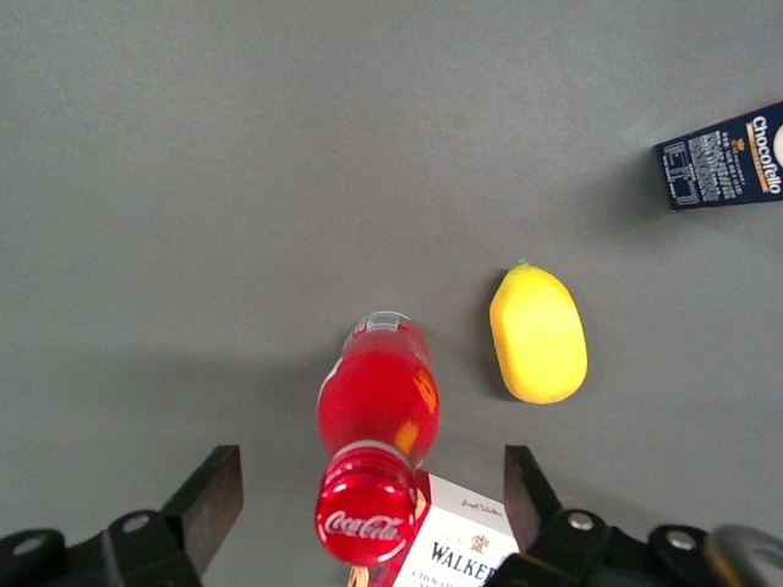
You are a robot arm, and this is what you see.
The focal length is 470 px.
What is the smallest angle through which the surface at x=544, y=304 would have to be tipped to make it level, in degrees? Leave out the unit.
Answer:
20
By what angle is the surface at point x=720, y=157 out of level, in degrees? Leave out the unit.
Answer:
88
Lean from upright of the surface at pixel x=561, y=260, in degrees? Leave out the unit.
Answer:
90
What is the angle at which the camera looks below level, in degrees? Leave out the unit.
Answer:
83
